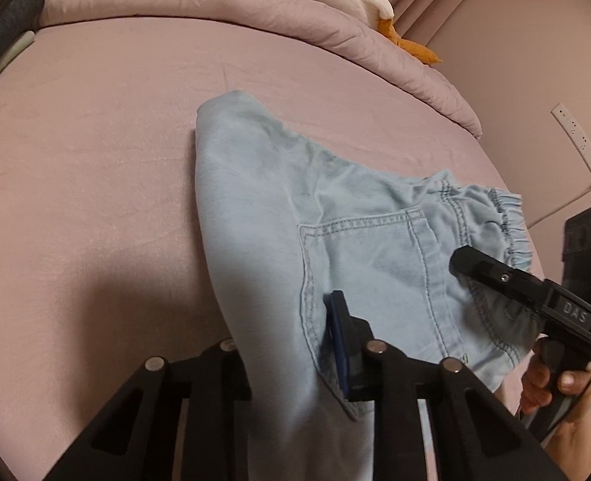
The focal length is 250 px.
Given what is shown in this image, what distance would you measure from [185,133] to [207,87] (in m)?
0.070

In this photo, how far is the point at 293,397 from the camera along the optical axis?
8.3cm

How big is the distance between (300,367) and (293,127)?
0.603 feet

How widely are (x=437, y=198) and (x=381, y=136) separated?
0.397ft

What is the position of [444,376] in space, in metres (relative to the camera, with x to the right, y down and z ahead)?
(0.045, 0.042, 0.059)

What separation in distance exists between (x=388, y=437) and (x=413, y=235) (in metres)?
0.150

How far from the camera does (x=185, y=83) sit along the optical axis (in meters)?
0.172

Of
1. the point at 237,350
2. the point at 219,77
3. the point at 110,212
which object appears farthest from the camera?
the point at 219,77

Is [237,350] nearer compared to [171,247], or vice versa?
[237,350]

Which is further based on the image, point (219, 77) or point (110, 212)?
point (219, 77)

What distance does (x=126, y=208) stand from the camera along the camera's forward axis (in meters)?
0.110

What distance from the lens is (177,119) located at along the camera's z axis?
15.1 centimetres

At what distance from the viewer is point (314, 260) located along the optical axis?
13.5 centimetres

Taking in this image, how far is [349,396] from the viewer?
0.221 feet

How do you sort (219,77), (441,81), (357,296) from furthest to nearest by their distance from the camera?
(441,81)
(219,77)
(357,296)

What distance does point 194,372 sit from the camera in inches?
2.65

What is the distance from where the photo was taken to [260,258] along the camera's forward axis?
0.106m

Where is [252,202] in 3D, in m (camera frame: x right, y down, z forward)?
(-0.021, -0.018, 0.120)

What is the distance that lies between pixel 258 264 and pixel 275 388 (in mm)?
51

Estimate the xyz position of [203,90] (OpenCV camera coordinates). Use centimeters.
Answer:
(-7.9, -12.7, 17.8)

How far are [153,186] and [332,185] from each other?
0.115 metres

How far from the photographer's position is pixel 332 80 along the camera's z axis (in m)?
0.290
